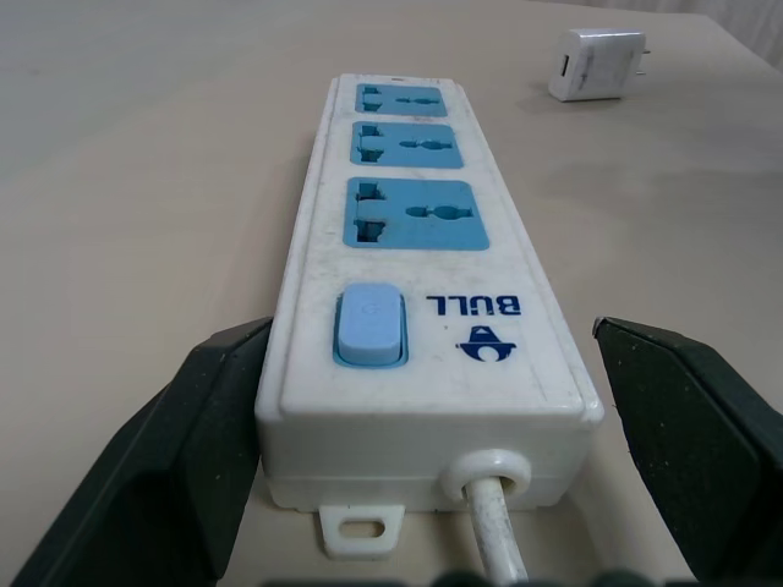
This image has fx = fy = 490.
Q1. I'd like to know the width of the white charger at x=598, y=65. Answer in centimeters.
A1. 5.0 cm

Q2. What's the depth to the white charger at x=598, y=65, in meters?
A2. 0.279 m

